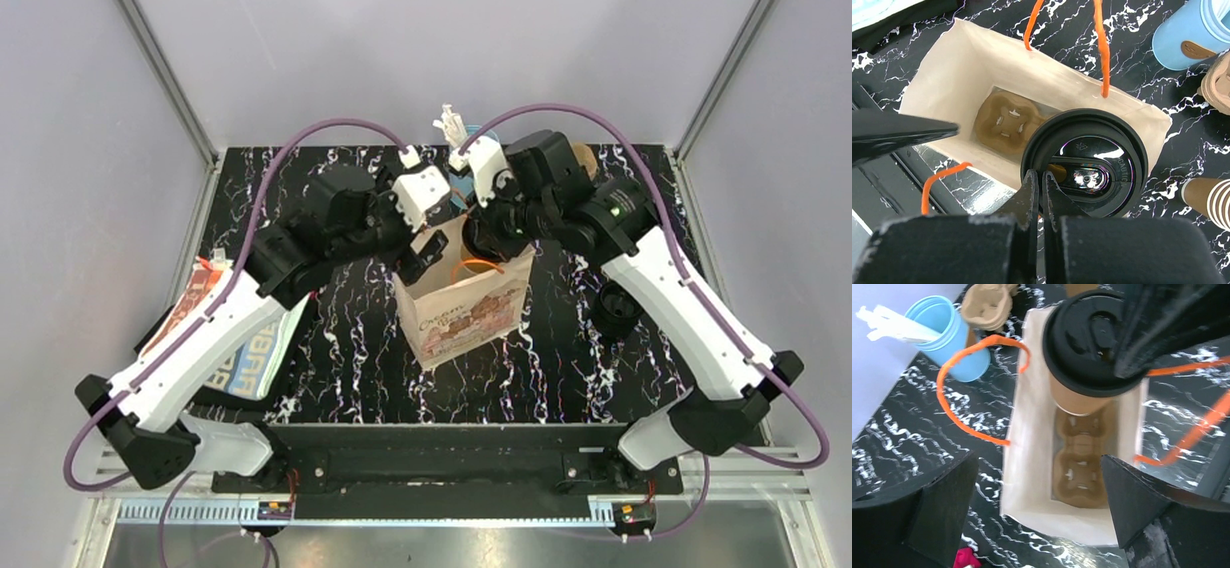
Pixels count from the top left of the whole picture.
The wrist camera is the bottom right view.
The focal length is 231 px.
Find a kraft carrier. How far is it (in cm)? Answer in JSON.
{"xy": [987, 304], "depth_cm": 55.8}
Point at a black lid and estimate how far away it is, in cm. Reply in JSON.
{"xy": [1088, 343], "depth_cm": 16.2}
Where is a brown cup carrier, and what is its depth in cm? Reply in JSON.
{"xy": [1079, 467], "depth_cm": 45.2}
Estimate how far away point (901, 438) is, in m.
0.55
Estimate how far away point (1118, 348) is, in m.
0.14
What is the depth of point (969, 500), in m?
0.14
